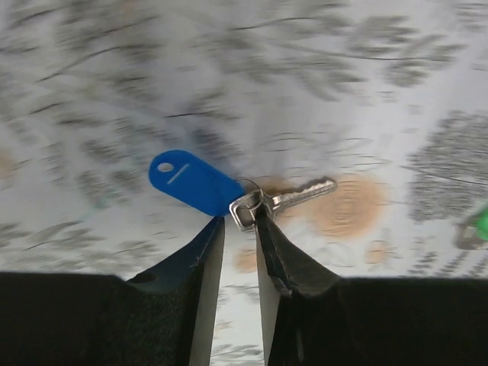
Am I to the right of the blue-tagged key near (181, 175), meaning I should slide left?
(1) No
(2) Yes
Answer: (2)
